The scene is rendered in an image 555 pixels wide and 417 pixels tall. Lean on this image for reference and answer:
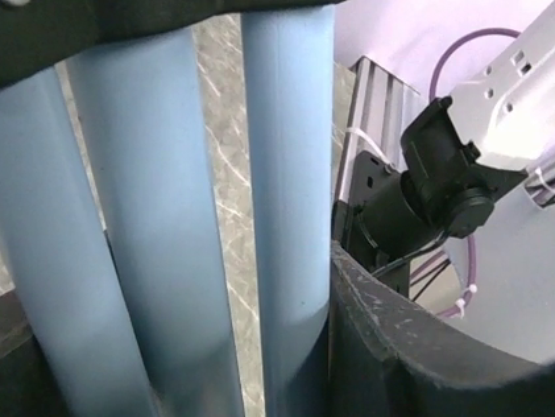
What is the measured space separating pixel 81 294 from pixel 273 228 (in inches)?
1.14

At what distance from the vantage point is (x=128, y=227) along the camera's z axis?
0.258 feet

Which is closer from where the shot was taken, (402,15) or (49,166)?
(49,166)

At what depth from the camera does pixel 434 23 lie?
68.2 cm

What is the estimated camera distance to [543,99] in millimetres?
372

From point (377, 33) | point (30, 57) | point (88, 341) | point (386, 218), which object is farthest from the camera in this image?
point (377, 33)

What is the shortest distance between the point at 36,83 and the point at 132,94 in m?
0.012

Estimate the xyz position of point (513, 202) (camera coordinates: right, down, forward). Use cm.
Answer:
(29.8, -0.9, 74.0)

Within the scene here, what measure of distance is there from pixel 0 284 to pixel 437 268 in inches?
15.61

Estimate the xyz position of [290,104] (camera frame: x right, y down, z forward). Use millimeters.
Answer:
(2, -14, 76)

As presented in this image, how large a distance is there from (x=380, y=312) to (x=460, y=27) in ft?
2.172

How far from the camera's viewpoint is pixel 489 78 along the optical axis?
396 mm

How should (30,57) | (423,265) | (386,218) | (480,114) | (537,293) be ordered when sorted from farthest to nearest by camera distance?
(537,293) > (423,265) > (386,218) > (480,114) > (30,57)

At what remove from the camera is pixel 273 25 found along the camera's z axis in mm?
70

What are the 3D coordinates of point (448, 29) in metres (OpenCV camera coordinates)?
(0.205, -0.215, 0.684)

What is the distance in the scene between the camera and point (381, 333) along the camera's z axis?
8.3cm

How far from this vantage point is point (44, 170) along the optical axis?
6.5cm

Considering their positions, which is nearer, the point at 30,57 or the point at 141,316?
the point at 30,57

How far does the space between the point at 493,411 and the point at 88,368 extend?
5.6 cm

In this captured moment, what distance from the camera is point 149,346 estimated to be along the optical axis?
0.293 ft

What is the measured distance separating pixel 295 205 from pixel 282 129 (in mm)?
12

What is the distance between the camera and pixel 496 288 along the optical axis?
606mm

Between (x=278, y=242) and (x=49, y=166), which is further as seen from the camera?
(x=278, y=242)
